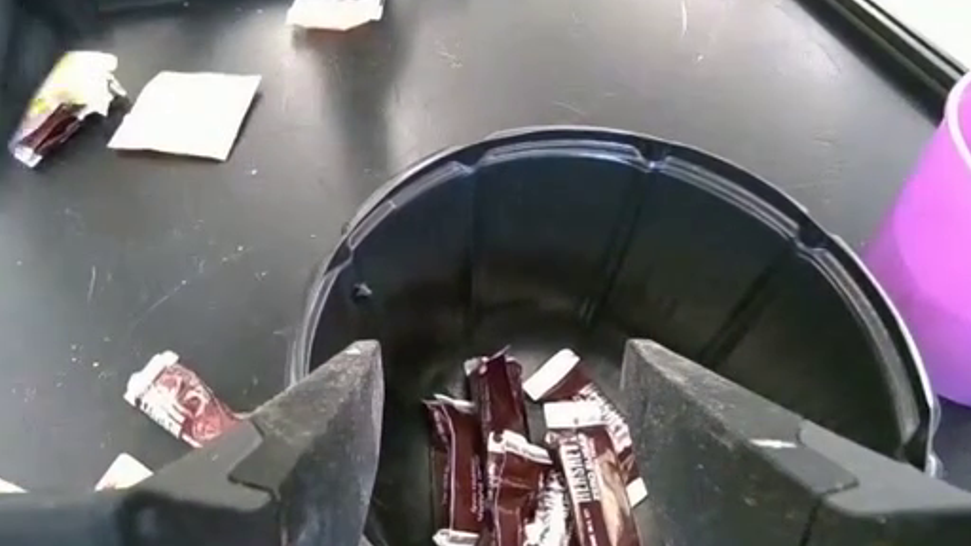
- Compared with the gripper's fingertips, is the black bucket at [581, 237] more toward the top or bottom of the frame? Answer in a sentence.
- The black bucket at [581, 237] is nearer the top of the frame than the gripper's fingertips.
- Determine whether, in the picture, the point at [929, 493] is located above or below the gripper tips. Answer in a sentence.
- The point at [929, 493] appears below the gripper tips in the picture.
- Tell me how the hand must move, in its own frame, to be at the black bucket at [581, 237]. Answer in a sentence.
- In the end effector's own frame, reaching the black bucket at [581, 237] takes a move of 0.047 m right, 0.024 m down and 0.154 m forward.
